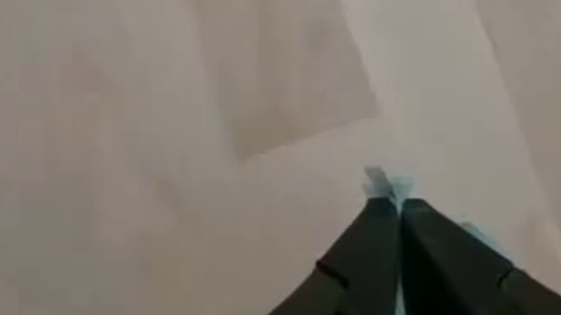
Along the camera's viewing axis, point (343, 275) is 7.2 cm out.
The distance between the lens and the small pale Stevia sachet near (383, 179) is 16.7 cm.
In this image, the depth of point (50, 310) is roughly 16.0 cm.
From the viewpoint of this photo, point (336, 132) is 16.6 cm away.
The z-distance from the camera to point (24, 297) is 15.9 cm.
